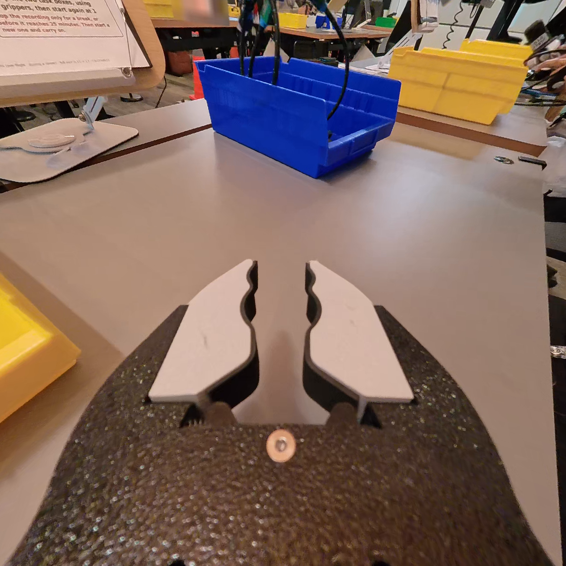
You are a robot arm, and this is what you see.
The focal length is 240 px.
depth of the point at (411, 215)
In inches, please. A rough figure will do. ~13 inches
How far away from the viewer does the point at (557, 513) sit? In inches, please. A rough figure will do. ~5 inches
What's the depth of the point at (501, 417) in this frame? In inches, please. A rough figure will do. ~6 inches
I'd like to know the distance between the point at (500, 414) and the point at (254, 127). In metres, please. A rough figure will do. ~0.46 metres
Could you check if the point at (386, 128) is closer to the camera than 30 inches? yes
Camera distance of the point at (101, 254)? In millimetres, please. ~240 millimetres
